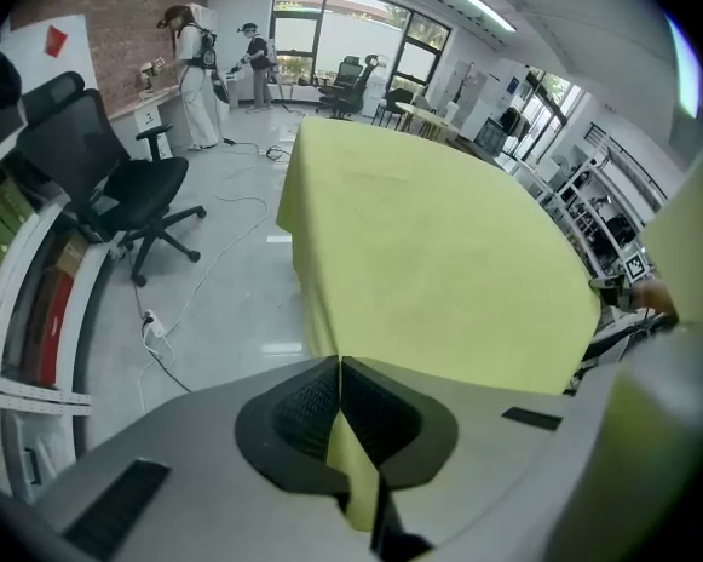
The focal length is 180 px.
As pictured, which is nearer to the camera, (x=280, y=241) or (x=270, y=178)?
(x=280, y=241)

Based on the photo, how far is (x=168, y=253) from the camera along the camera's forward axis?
2.609ft

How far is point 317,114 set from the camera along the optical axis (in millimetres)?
2364

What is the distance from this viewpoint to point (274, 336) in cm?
80.0

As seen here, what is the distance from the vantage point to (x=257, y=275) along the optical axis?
0.907 metres

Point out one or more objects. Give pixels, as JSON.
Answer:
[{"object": "distant people", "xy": [195, 51]}]

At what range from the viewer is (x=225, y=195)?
1.103 metres

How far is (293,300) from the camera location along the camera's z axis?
90.5 cm

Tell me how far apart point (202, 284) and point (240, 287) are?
221 millimetres

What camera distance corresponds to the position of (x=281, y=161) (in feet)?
4.769

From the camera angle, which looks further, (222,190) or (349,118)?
(349,118)

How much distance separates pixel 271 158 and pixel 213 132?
820 millimetres

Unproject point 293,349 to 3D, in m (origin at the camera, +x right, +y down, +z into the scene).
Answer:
(-0.266, 0.323, 0.800)

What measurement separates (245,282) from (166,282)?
1.596 feet

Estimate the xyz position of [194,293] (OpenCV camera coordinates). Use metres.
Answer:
(-0.821, 0.079, 0.760)

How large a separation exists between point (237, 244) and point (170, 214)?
2.224ft

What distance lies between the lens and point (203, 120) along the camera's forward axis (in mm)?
1083

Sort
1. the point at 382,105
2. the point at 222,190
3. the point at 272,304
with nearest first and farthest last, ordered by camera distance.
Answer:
the point at 272,304 < the point at 222,190 < the point at 382,105
